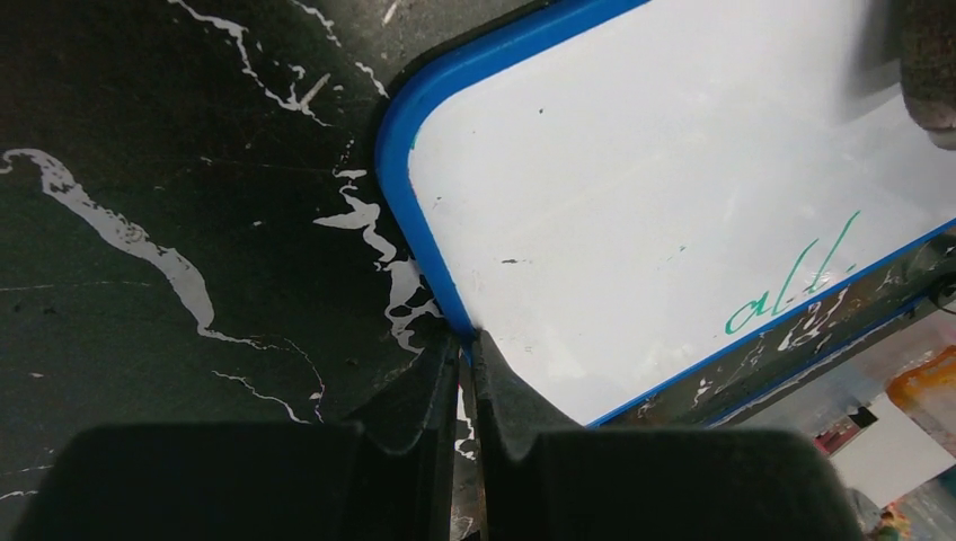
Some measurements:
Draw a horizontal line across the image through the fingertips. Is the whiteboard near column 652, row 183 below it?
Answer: No.
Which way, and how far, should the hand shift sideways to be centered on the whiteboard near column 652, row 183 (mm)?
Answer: About 53 mm to the right.
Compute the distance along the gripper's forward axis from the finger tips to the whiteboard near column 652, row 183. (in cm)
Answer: Around 2.4 cm to go.
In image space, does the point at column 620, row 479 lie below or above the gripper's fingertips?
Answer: In the image, the point at column 620, row 479 is below the gripper's fingertips.
